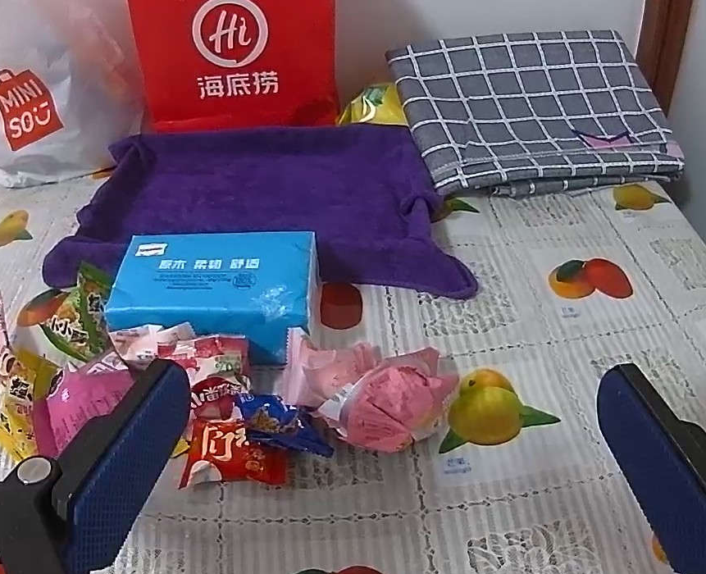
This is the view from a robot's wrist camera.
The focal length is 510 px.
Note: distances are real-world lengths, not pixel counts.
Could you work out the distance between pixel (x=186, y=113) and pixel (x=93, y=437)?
539 mm.
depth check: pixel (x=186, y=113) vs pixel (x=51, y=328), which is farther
Pixel (x=186, y=113).
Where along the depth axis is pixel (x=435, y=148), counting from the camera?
502 mm.
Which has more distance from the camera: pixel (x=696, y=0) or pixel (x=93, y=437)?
Pixel (x=696, y=0).
